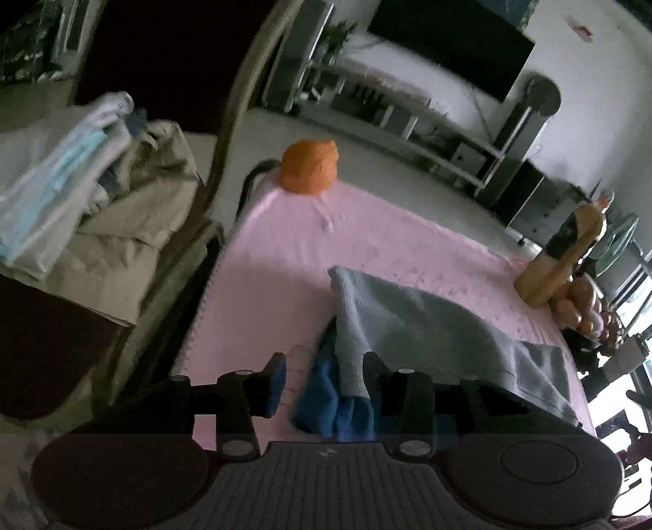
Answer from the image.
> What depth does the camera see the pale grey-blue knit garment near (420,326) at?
31.0 centimeters
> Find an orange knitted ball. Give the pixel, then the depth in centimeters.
(311,167), 43.9 centimeters
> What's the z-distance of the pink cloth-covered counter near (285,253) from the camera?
37.7 centimeters
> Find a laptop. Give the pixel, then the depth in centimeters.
This photo doesn't show any laptop.
